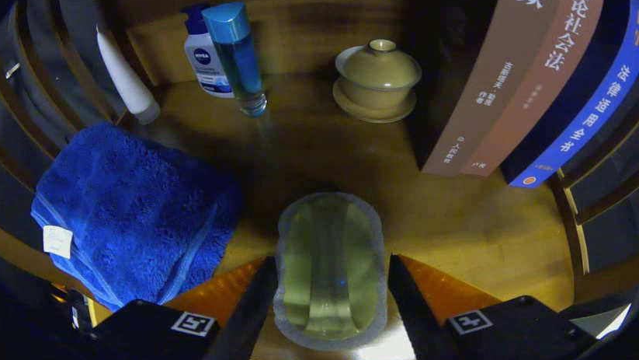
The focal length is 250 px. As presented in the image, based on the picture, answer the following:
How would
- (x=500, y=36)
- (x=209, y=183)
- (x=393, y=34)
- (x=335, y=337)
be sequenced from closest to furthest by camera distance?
(x=500, y=36), (x=335, y=337), (x=209, y=183), (x=393, y=34)

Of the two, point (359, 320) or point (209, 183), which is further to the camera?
point (209, 183)

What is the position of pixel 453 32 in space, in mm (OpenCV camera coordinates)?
(90, -113, 126)

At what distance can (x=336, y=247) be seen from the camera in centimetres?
14.6

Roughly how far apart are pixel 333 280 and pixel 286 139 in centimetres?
15.9

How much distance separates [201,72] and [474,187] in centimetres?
31.7

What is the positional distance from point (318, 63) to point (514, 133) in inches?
9.12

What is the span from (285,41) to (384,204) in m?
0.227

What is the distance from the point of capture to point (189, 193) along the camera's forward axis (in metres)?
0.149

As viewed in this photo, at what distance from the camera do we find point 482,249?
170 mm

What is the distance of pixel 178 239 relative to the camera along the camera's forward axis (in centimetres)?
13.8

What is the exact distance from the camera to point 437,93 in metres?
0.172

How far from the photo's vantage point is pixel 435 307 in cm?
8.5

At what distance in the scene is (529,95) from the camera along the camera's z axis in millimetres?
110

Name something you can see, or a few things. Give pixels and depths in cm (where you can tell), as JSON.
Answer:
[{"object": "boxy black carriage block", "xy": [515, 337]}, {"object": "wooden counter", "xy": [468, 228], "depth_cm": 18.2}, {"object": "clear sachet", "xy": [328, 267]}, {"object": "square marker tag", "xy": [194, 323], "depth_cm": 6.6}]

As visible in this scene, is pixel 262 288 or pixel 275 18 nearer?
pixel 262 288

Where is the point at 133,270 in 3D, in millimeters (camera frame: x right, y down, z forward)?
(-117, 68, 117)

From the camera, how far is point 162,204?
14.2 centimetres
